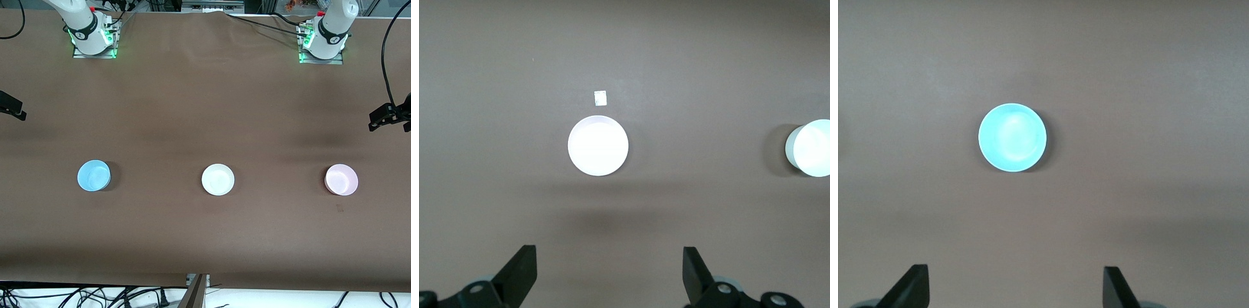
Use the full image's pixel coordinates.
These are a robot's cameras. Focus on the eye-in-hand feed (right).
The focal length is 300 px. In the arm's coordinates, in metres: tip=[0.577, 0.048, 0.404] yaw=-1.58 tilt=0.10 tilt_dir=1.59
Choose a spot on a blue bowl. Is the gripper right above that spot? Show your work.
Blue bowl: pixel (1011, 137)
Spot straight below the gripper: (1052, 171)
Offset right in the picture ~ -0.075 m
Offset up in the picture ~ 0.064 m
Picture right, in the arm's axes = (cos(yaw), sin(yaw)) = (cos(-1.58), sin(-1.58)) = (-0.009, -1.000)
Picture up, in the arm's axes = (-sin(yaw), cos(yaw)) = (1.000, -0.009)
Move = offset right * picture right + offset up * picture up = -0.075 * (-0.009, -1.000) + 0.064 * (1.000, -0.009) = (0.065, 0.074) m
Goal = tip + move = (0.577, 0.048) + (0.065, 0.074) = (0.642, 0.122) m
Length of the move = sqrt(0.065**2 + 0.074**2) = 0.098 m
Lined up (within 0.02 m)? 0.098 >= 0.02, so no
